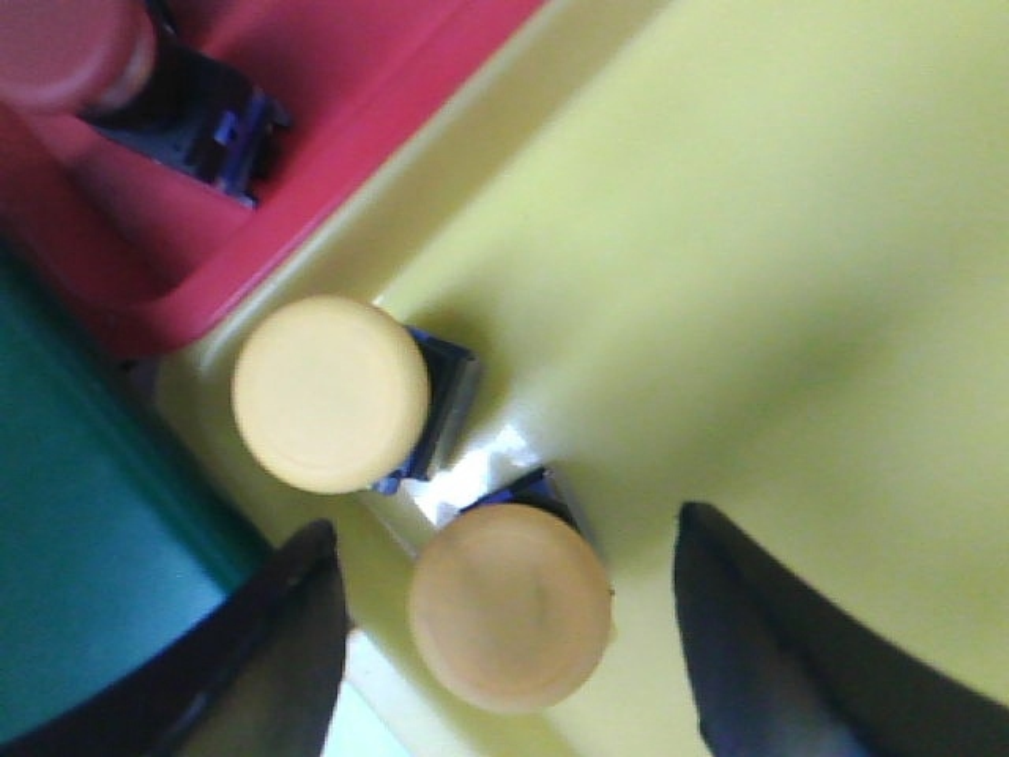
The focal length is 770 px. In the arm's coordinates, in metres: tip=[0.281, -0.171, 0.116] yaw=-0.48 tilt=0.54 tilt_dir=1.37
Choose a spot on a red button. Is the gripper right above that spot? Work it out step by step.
Red button: at (62, 51)
Spot straight below the gripper: (534, 558)
Error right in the image ~ -0.088 m
Error up in the image ~ 0.101 m
Image right, in the arm's axes = (cos(yaw), sin(yaw)) = (cos(-0.48), sin(-0.48)) = (0.887, -0.462)
Image up, in the arm's axes = (-sin(yaw), cos(yaw)) = (0.462, 0.887)
Move = error right * image right + error up * image up = -0.088 * (0.887, -0.462) + 0.101 * (0.462, 0.887) = (-0.031, 0.130) m
Goal = tip + move = (0.281, -0.171) + (-0.031, 0.130) = (0.250, -0.041) m
Distance to move = sqrt((-0.031)**2 + 0.130**2) = 0.134 m
Lined up (within 0.02 m)? 0.134 >= 0.02, so no
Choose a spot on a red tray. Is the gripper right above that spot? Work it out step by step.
Red tray: at (371, 111)
Spot straight below the gripper: (534, 558)
Error right in the image ~ -0.042 m
Error up in the image ~ 0.107 m
Image right, in the arm's axes = (cos(yaw), sin(yaw)) = (cos(-0.48), sin(-0.48)) = (0.887, -0.462)
Image up, in the arm's axes = (-sin(yaw), cos(yaw)) = (0.462, 0.887)
Move = error right * image right + error up * image up = -0.042 * (0.887, -0.462) + 0.107 * (0.462, 0.887) = (0.012, 0.114) m
Goal = tip + move = (0.281, -0.171) + (0.012, 0.114) = (0.293, -0.057) m
Distance to move = sqrt(0.012**2 + 0.114**2) = 0.115 m
Lined up (within 0.02 m)? 0.115 >= 0.02, so no
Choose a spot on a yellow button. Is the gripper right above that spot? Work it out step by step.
Yellow button: at (511, 604)
Spot straight below the gripper: (534, 558)
Error right in the image ~ -0.005 m
Error up in the image ~ -0.008 m
Image right, in the arm's axes = (cos(yaw), sin(yaw)) = (cos(-0.48), sin(-0.48)) = (0.887, -0.462)
Image up, in the arm's axes = (-sin(yaw), cos(yaw)) = (0.462, 0.887)
Move = error right * image right + error up * image up = -0.005 * (0.887, -0.462) + (-0.008) * (0.462, 0.887) = (-0.008, -0.005) m
Goal = tip + move = (0.281, -0.171) + (-0.008, -0.005) = (0.273, -0.176) m
Distance to move = sqrt((-0.008)**2 + (-0.005)**2) = 0.009 m
Lined up (within 0.02 m)? 0.009 < 0.02, so yes
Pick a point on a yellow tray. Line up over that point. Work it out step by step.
Yellow tray: at (757, 268)
Spot straight below the gripper: (534, 558)
Error right in the image ~ 0.053 m
Error up in the image ~ 0.068 m
Image right, in the arm's axes = (cos(yaw), sin(yaw)) = (cos(-0.48), sin(-0.48)) = (0.887, -0.462)
Image up, in the arm's axes = (-sin(yaw), cos(yaw)) = (0.462, 0.887)
Move = error right * image right + error up * image up = 0.053 * (0.887, -0.462) + 0.068 * (0.462, 0.887) = (0.078, 0.036) m
Goal = tip + move = (0.281, -0.171) + (0.078, 0.036) = (0.359, -0.135) m
Distance to move = sqrt(0.078**2 + 0.036**2) = 0.086 m
Lined up to begin with (within 0.02 m)? 0.086 >= 0.02, so no
